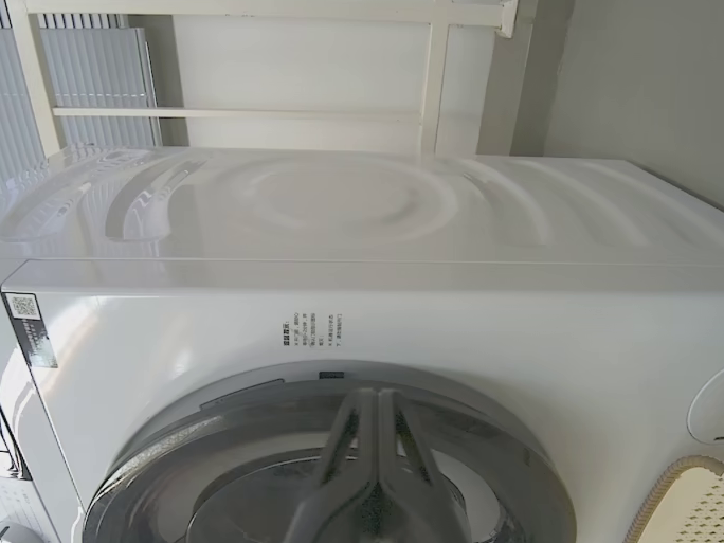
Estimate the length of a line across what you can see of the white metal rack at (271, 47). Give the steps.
Real size ≈ 79.3 cm
Edges: (17, 47), (446, 47)
Size in the image = 446 - 17 = 429 px
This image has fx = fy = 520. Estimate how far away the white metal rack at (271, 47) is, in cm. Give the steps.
Distance = focal length × real size / size in the image = 520 × 79.3 / 429 = 96.1 cm
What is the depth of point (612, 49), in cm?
78.5
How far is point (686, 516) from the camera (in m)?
0.491
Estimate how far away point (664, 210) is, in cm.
52.7
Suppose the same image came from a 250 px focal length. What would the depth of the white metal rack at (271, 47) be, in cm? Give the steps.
Distance = focal length × real size / size in the image = 250 × 79.3 / 429 = 46.2 cm
